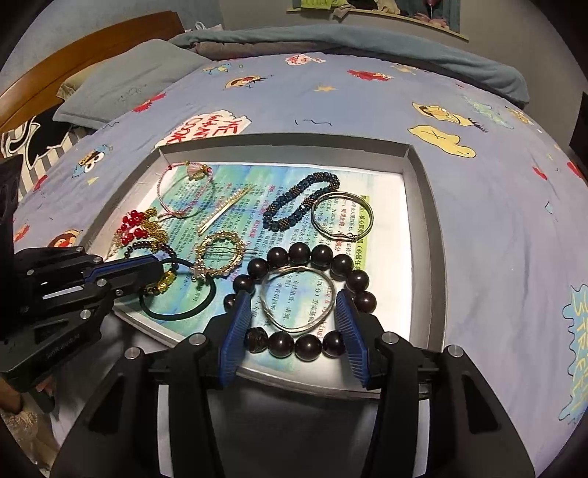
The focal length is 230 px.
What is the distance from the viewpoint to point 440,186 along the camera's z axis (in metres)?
0.184

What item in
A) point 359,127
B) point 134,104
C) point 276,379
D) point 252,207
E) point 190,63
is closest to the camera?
point 276,379

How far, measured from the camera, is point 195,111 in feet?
1.249

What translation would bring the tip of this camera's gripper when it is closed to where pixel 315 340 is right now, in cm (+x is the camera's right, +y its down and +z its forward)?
(1.1, 1.6, -1.9)

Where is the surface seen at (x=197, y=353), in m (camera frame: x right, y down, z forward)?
(-0.034, 0.041, 0.069)

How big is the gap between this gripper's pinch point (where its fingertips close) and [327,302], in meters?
0.022

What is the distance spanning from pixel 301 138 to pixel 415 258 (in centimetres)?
14.4

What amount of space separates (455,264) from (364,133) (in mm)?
196

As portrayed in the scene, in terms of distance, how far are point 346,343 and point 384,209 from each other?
11.6 cm

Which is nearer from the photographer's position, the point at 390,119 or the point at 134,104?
the point at 390,119

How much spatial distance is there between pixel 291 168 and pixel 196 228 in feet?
0.350

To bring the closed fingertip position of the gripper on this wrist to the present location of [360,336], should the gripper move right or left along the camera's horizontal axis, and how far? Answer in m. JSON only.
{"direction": "right", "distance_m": 0.026}

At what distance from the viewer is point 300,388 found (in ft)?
0.285

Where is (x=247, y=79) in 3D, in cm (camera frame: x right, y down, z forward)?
(-11.9, -44.4, 49.7)

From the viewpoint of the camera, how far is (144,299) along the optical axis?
147 millimetres

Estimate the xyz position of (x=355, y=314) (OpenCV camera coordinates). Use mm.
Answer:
(29, 33, 96)

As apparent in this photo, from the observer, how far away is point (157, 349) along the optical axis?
12.2 cm

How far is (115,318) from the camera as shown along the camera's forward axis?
135 mm

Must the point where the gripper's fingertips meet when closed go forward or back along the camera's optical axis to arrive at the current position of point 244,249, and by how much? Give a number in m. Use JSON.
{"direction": "forward", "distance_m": 0.037}

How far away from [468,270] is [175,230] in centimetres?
24.7

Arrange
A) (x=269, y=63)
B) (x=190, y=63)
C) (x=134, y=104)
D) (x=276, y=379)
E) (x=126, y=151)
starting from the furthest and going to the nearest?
(x=190, y=63)
(x=269, y=63)
(x=134, y=104)
(x=126, y=151)
(x=276, y=379)

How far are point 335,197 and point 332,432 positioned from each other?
170mm

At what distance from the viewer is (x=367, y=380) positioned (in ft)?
0.206

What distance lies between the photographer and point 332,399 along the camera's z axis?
97 mm

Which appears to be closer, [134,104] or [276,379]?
[276,379]

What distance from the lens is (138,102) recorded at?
0.499 metres

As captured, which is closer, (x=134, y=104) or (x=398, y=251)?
(x=398, y=251)
